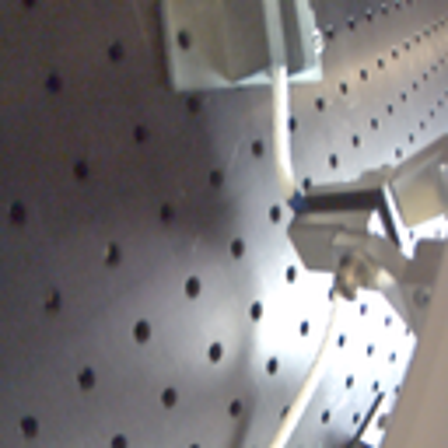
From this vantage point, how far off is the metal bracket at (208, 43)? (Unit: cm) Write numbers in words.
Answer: fourteen centimetres
